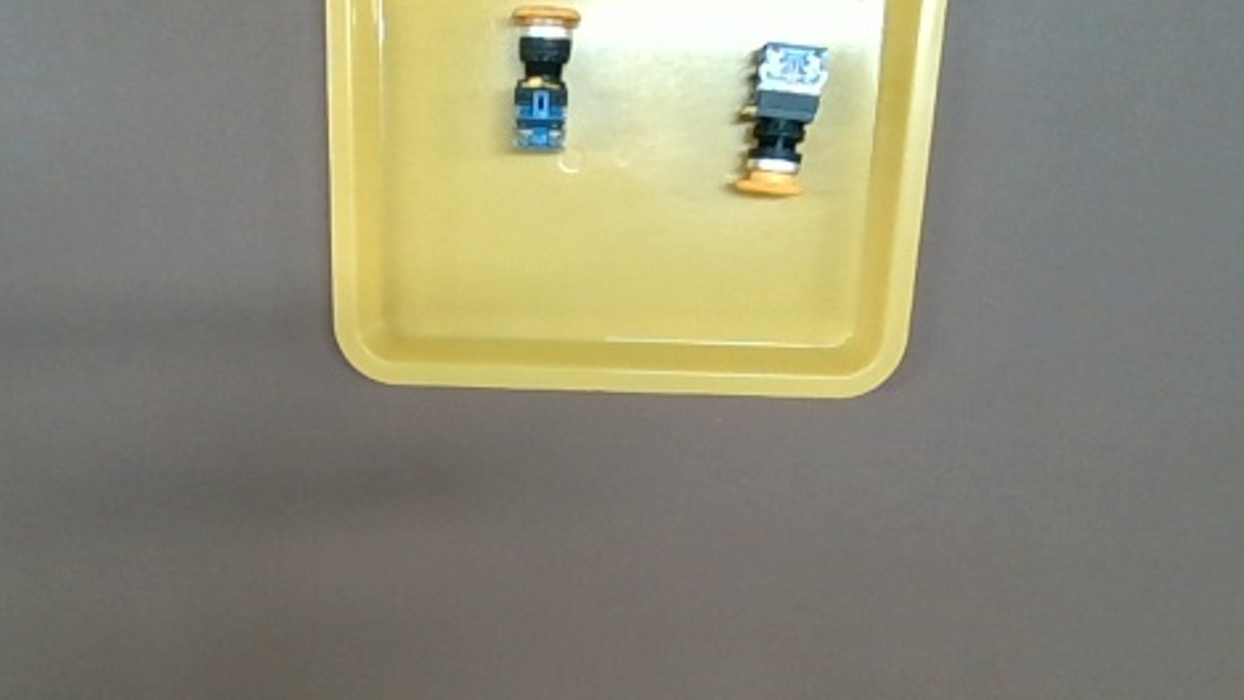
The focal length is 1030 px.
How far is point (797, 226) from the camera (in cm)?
59.9
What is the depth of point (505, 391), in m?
0.634
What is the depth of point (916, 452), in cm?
62.5
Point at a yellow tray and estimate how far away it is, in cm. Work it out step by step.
Position in the image: (608, 292)
Edges: (330, 147), (930, 154)
Apparent span = √((930 - 330)² + (154 - 147)²) = 600 px
True span ≈ 33.3 cm
Distance from the camera = focal length · true span / apparent span = 1030 · 33.3 / 600 = 57.2 cm
